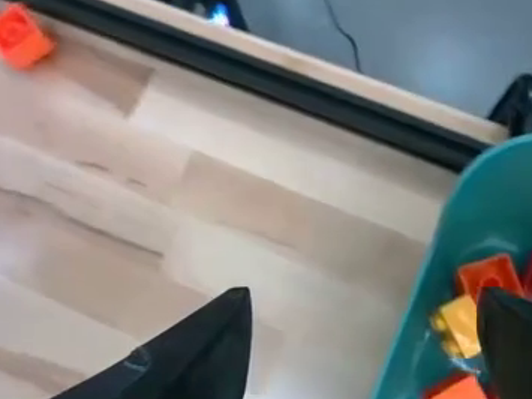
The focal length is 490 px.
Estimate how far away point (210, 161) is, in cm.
34.0
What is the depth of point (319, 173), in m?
0.334
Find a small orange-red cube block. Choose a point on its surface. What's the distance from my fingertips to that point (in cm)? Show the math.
Where the fingertips would meet: pixel (379, 313), depth ≈ 10.9 cm
Small orange-red cube block: pixel (24, 45), depth ≈ 34.4 cm
Ahead = object depth − fingertip depth = 34.4 − 10.9 = 23.5 cm
Right of the fingertips ≈ -22.9 cm
Down from the fingertips ≈ -14.9 cm
Straight-line distance = √(ahead² + right² + down²) = √(23.5² + (-22.9)² + (-14.9)²) = 36.0 cm
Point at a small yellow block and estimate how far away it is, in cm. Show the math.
Pixel: (454, 321)
Edge pixels: (447, 303), (474, 354)
Span in the image = √((474 − 447)² + (354 − 303)²) = 58 px
Real span ≈ 3.2 cm
Depth = focal length × real span ÷ span in the image = 490 × 3.2 ÷ 58 = 27.0 cm
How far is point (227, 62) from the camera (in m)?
0.342
